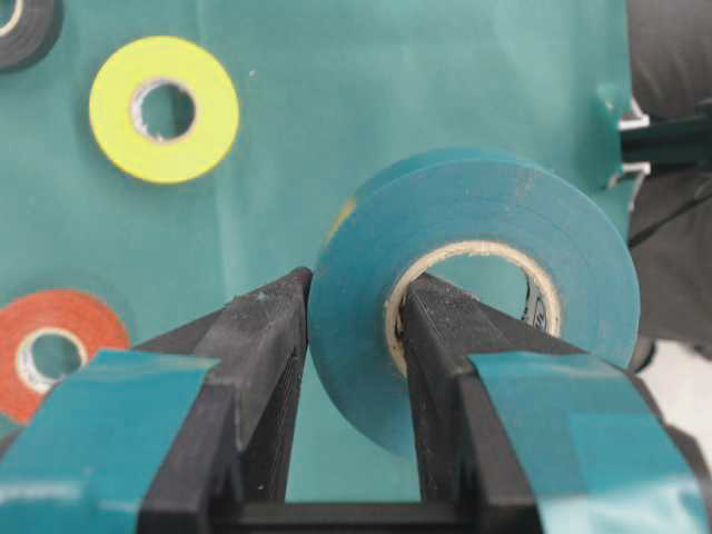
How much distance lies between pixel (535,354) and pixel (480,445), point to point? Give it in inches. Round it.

1 in

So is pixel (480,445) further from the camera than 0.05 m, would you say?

yes

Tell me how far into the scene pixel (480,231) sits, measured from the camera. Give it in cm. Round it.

13 cm

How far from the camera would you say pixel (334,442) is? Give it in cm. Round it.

42 cm

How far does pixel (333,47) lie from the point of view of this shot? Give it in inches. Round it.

16 in

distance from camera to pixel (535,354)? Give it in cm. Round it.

9 cm

